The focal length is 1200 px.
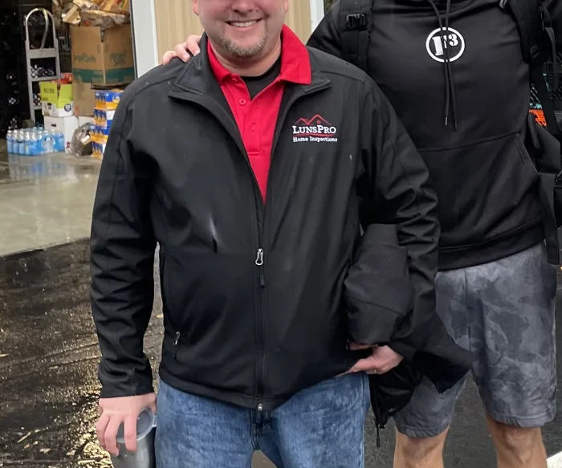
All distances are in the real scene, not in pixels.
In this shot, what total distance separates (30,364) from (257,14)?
12.8 feet

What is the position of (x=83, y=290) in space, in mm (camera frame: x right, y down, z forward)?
(-1249, 357, 7679)

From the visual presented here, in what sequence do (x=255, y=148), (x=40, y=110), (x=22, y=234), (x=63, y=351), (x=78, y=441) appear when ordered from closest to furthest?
(x=255, y=148) < (x=78, y=441) < (x=63, y=351) < (x=22, y=234) < (x=40, y=110)

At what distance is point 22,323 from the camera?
22.8ft

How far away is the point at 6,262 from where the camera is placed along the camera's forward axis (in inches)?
335

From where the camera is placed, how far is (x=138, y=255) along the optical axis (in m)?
2.76

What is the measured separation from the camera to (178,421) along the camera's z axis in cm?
272

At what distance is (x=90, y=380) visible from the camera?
584 cm

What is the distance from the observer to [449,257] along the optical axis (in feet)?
10.1

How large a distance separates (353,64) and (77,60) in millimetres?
10478

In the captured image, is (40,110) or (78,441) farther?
(40,110)

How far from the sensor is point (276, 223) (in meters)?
2.61

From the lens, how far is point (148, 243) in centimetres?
278

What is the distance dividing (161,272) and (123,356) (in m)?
0.21

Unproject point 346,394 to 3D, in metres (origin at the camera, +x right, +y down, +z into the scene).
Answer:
(0.15, 0.37, 2.77)

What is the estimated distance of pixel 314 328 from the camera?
8.67ft

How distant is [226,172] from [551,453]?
2.53 m

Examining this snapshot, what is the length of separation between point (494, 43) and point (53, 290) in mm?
5130

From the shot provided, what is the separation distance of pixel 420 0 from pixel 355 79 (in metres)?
0.46

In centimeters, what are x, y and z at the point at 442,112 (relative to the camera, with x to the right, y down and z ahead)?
(41, -31, 304)

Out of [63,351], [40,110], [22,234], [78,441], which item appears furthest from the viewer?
[40,110]

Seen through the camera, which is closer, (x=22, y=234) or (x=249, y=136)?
(x=249, y=136)

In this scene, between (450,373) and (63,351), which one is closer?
(450,373)
